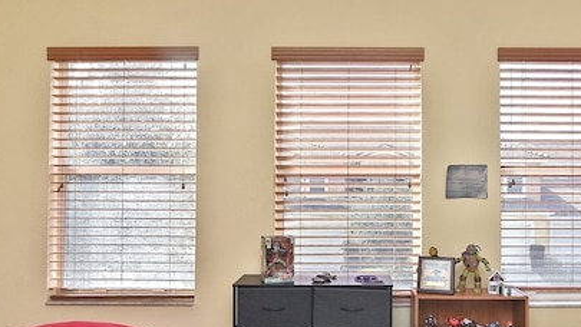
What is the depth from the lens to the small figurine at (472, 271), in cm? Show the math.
Edges: (474, 243), (474, 292)
True size parallel to the image plane ≈ 29.3 cm
Size in the image = 292 - 243 = 49 px
Focal length ≈ 420 px
Depth = focal length * true size / size in the image = 420 * 29.3 / 49 = 251.1 cm
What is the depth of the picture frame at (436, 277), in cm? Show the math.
Edges: (417, 275), (455, 275)
True size parallel to the image plane ≈ 21.9 cm
Size in the image = 455 - 417 = 38 px
Depth = focal length * true size / size in the image = 420 * 21.9 / 38 = 242.1 cm
